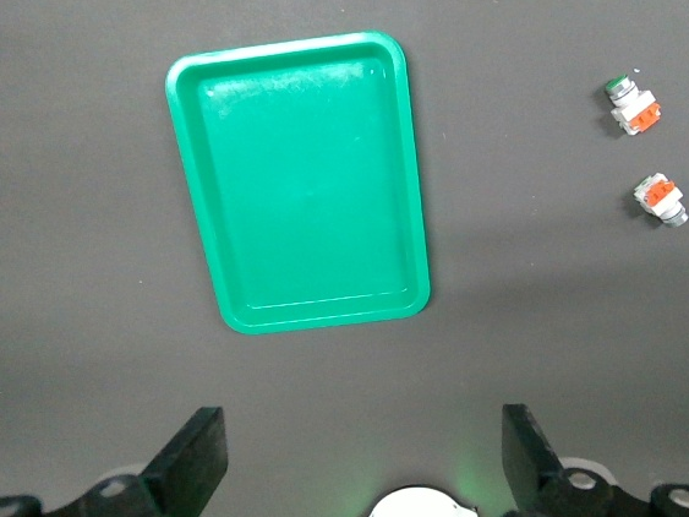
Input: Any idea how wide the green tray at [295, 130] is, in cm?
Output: 26.2
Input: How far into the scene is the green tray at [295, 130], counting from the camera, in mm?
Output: 554
